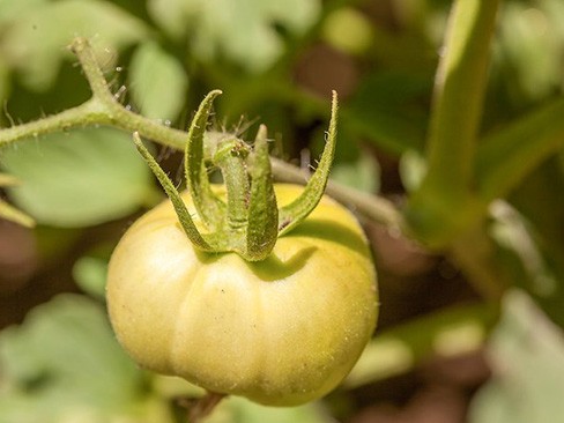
Along the viewing direction, how far away is the branching stem located at x=108, y=118? Reply in plain English. Answer: Around 0.325 m.
Quick one: depth of the tomato calyx? Reply in plain English. Answer: Maybe 0.305 m.
Judging by the image, how wide do you think the green tomato located at x=247, y=304 is? Reply in plain English. Answer: roughly 0.053 m
Say how far the tomato calyx located at x=242, y=187 is from the branching stem located at x=108, y=118. Reply in plain English. Answer: I get 0.037 m.
